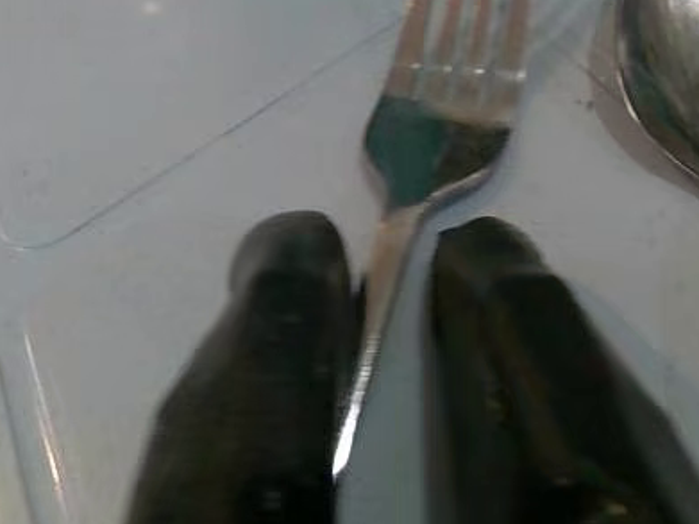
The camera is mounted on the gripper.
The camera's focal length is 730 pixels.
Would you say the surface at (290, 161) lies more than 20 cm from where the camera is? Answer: No
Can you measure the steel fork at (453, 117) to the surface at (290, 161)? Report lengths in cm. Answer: About 2.7 cm
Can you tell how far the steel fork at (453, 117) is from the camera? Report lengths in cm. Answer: About 11.6 cm
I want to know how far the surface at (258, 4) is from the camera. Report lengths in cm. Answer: About 14.0 cm
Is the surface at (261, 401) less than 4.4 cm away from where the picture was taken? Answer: No
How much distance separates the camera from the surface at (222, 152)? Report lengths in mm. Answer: About 121 mm
